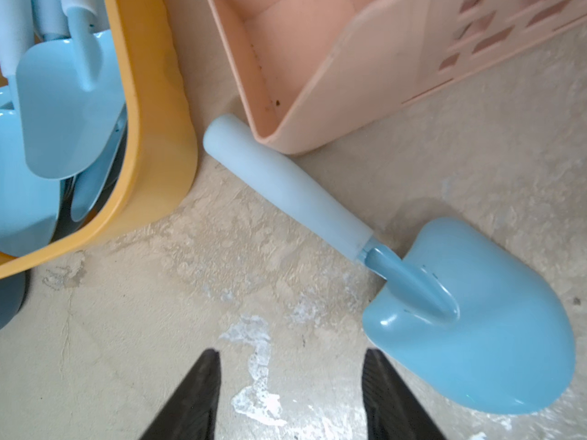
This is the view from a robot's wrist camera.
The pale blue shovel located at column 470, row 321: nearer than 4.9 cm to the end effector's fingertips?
no
